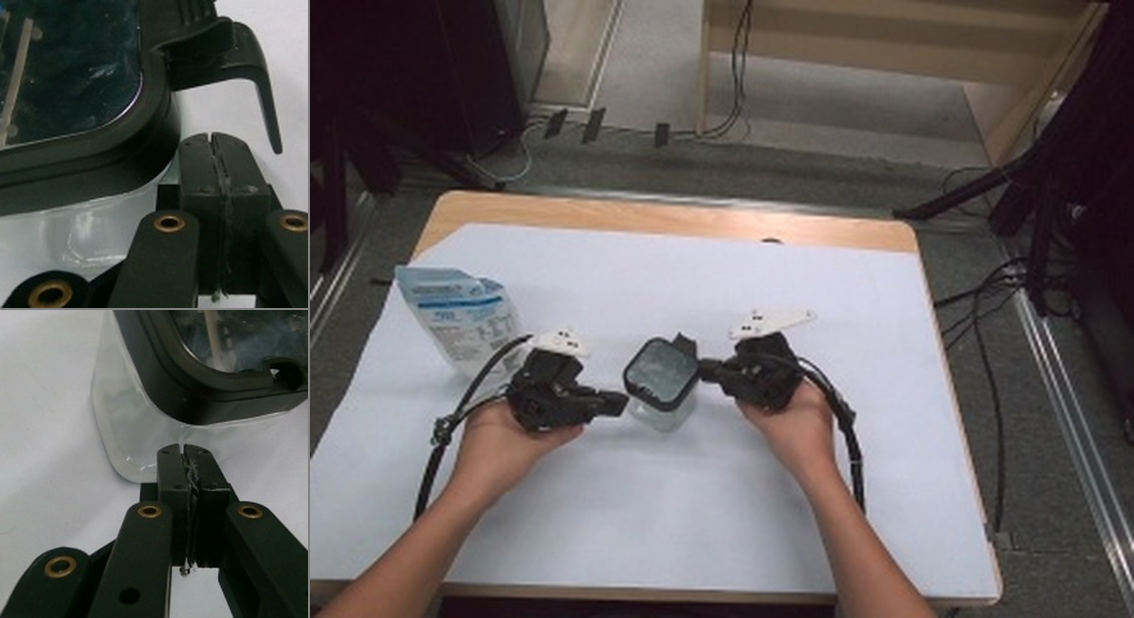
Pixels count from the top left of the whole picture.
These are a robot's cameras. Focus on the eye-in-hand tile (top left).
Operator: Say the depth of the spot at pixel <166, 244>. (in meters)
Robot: approx. 0.065 meters
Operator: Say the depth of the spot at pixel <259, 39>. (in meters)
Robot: approx. 0.197 meters
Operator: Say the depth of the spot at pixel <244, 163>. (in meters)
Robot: approx. 0.087 meters
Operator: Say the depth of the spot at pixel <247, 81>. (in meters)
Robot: approx. 0.183 meters
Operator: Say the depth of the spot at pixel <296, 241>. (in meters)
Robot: approx. 0.065 meters
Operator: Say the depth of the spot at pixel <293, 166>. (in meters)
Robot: approx. 0.152 meters
